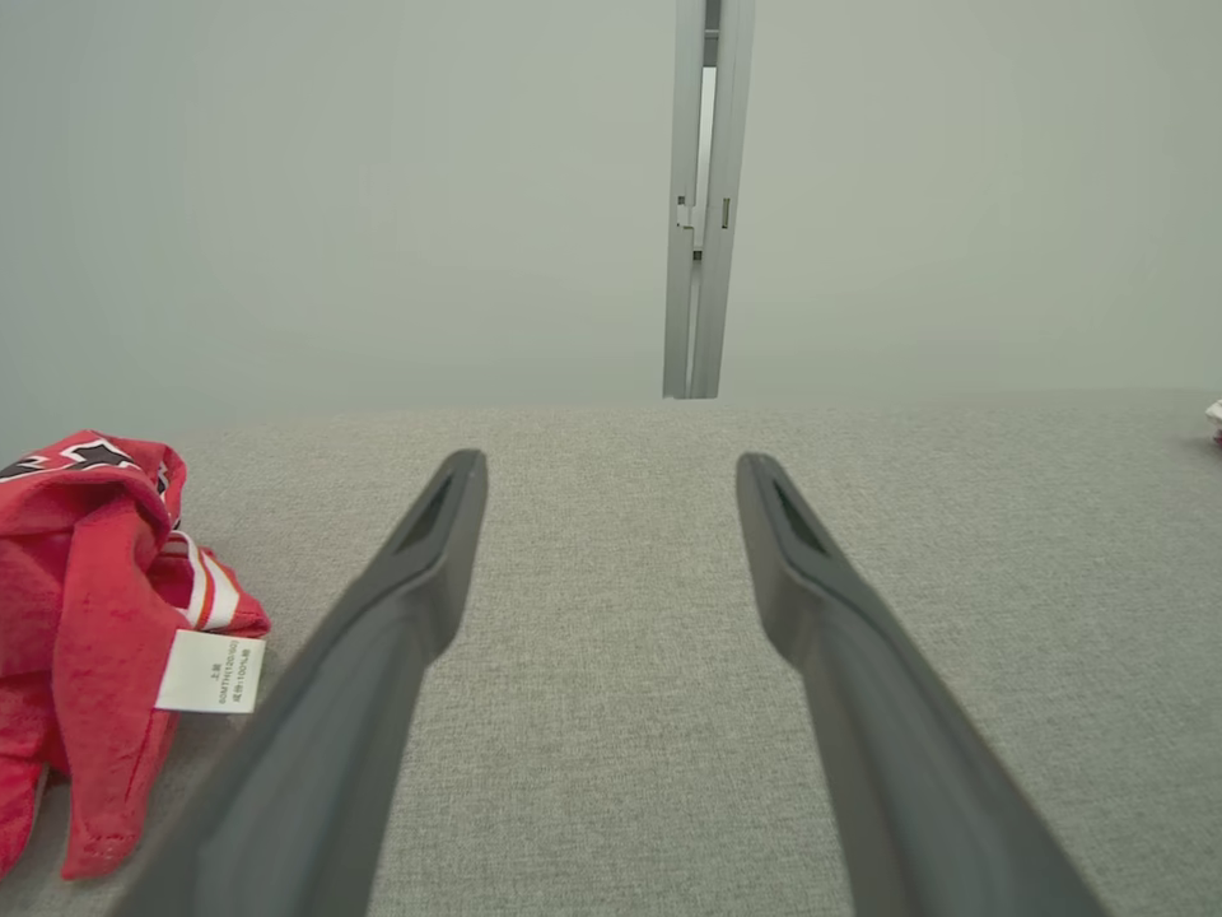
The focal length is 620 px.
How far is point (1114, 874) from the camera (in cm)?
19.7
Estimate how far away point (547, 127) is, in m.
0.702
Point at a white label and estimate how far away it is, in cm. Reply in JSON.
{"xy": [215, 664], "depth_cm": 21.9}
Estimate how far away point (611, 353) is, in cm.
82.8
